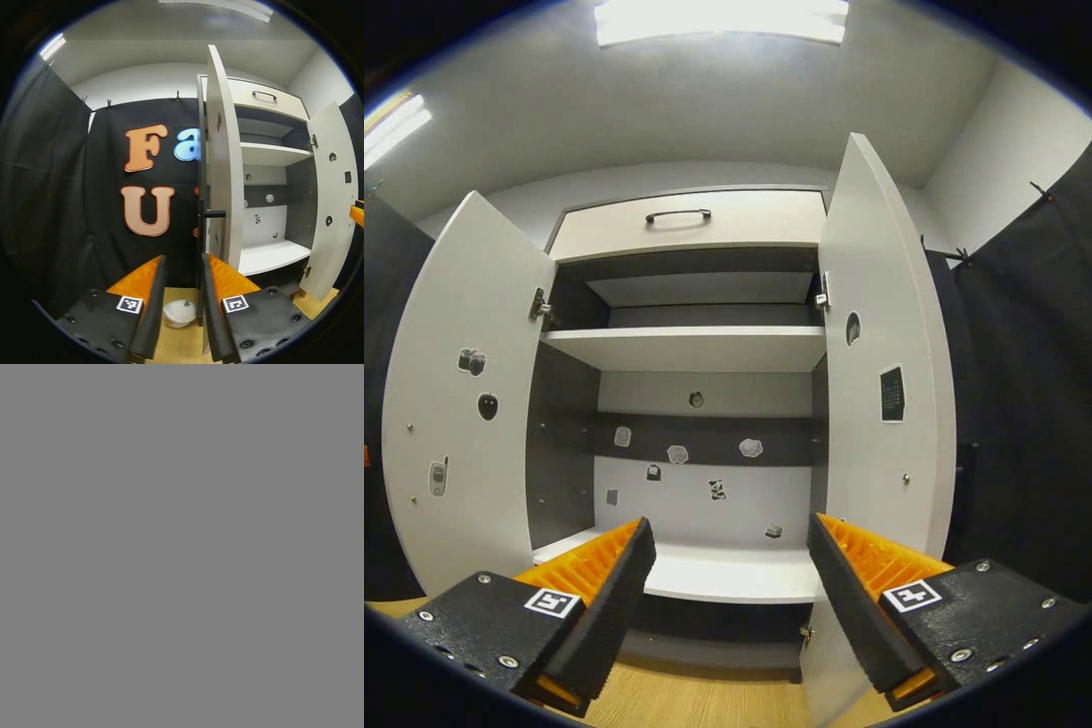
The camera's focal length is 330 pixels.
In camera coordinates, the dark handle at (678, 212) has a depth of 19.7 inches.
The 3D distance between the dark handle at (678, 212) and the white shoe cabinet at (695, 349) comes to 10.9 inches.
Between pixel (490, 410) and pixel (625, 162), the distance is 96.7 inches.
